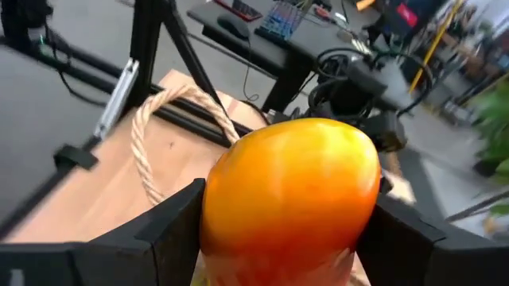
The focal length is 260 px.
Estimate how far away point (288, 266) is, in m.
0.077
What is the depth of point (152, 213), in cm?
7.3
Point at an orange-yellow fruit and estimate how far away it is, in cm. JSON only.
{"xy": [294, 179], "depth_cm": 7.3}
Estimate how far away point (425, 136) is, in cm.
328.8
